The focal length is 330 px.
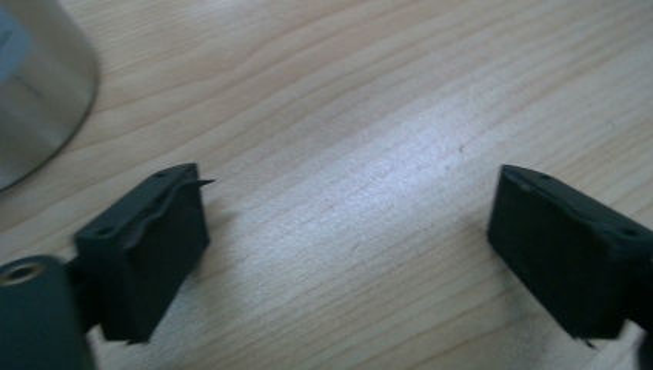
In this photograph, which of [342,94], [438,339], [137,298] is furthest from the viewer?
[342,94]

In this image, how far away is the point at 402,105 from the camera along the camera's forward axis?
0.394 ft

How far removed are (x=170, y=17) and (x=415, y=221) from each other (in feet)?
0.411

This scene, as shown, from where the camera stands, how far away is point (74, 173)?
0.108 m

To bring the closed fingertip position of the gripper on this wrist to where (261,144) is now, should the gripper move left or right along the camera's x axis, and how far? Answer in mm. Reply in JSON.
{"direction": "left", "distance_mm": 32}

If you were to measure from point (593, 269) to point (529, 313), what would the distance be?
38 millimetres

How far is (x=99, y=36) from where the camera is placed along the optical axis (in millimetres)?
131

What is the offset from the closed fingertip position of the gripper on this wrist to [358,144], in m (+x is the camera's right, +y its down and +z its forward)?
(0.001, -0.020, 0.001)

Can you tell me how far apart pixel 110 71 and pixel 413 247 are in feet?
0.412

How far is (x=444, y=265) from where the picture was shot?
0.098 metres

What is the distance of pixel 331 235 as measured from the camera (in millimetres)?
101

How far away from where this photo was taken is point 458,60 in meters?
0.129

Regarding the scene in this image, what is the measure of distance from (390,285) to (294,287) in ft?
0.089

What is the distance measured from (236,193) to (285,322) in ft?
0.137

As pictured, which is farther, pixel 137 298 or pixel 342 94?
pixel 342 94

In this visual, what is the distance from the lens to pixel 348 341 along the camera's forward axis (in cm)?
9.0

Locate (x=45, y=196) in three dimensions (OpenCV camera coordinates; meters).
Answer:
(-0.088, 0.004, 0.104)

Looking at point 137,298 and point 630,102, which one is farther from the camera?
point 630,102

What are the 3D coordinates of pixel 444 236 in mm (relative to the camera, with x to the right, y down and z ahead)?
(36, 16, 101)

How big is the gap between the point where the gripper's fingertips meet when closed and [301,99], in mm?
43

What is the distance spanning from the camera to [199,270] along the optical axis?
0.316 ft

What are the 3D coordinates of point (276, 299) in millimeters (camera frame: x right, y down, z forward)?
(-14, 32, 93)

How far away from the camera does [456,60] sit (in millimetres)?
129

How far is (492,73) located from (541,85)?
0.019 m

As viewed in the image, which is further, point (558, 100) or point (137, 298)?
point (558, 100)

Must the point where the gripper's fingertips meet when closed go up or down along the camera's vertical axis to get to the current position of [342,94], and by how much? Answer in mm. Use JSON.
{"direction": "up", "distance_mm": 39}

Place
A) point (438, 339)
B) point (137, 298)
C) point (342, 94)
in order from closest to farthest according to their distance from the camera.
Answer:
point (137, 298) → point (438, 339) → point (342, 94)
